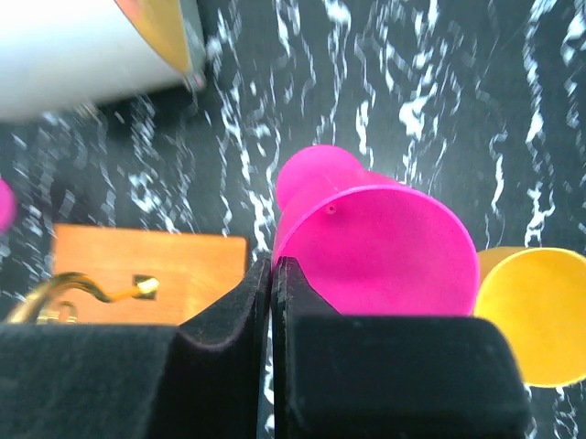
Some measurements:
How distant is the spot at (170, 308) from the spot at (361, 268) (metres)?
0.248
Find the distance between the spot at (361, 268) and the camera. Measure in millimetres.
205
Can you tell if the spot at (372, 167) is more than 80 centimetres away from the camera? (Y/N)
N.
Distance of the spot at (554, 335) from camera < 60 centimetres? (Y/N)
Y.
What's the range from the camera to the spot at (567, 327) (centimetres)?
23.7
